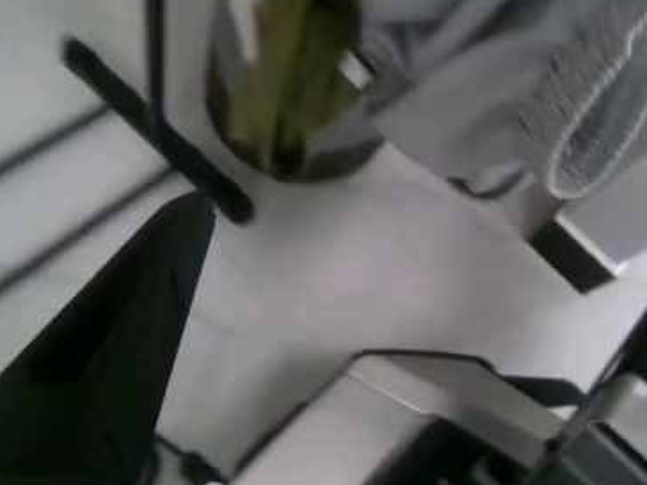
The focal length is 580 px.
How far from the spot at (358, 155) is the spot at (50, 59), in cm? No need to be exact. Leave out the unit.
52
Please report the distance between the lens and the spot at (224, 66). (in cm) No need to be exact. Leave out the unit.
82
Distance of the spot at (480, 336) from camera < 58 cm?
no
Which one's nearer, the spot at (358, 155) or the spot at (335, 459)?
spot at (335, 459)
depth of the spot at (329, 409)
(in cm) No need to be exact. Leave out the unit.
58
Where along the depth axis is the spot at (399, 395), counting from the camera, in cm? No need to be exact. Leave out the unit.
60
Give me the depth of the spot at (50, 59). (in cm) No need to be exact. Leave out the unit.
96
